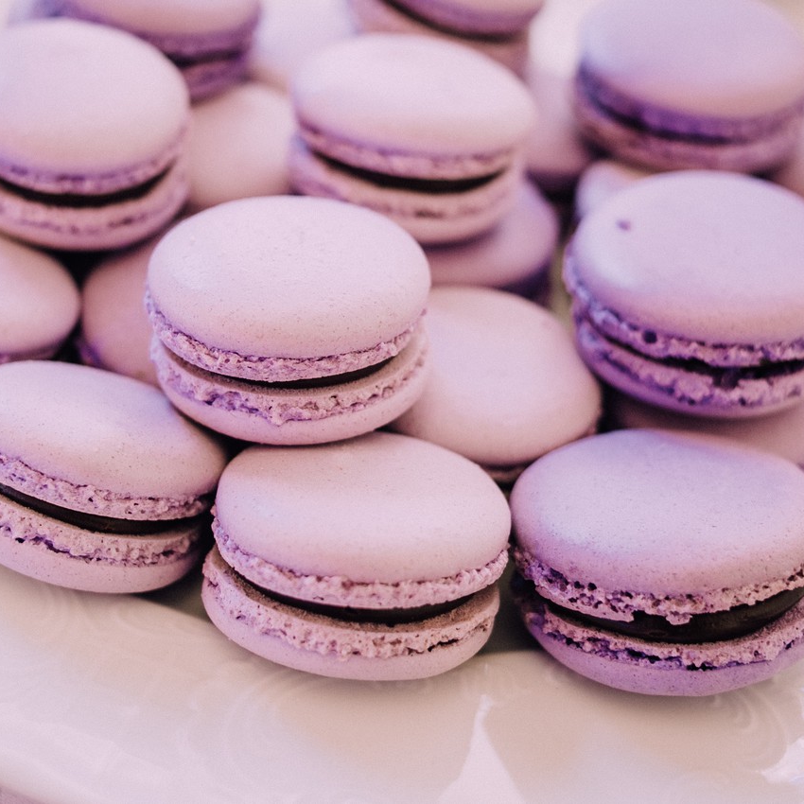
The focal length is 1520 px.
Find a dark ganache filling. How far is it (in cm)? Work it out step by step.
Position in the image: (689, 629)
Edges: (517, 591), (802, 599)
Size in pixels = sqrt((802 - 517)^2 + (599 - 591)^2) = 285 px
Real size ≈ 3.9 cm
Distance = focal length * real size / size in pixels = 1520 * 3.9 / 285 = 20.8 cm
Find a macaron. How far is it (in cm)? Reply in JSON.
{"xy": [672, 561], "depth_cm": 20.8}
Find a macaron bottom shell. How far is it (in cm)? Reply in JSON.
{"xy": [682, 659], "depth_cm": 21.0}
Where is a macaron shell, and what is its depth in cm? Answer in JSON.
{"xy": [667, 513], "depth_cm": 21.6}
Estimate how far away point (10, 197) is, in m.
0.247
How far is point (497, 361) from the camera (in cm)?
25.2
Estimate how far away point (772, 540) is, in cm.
21.1
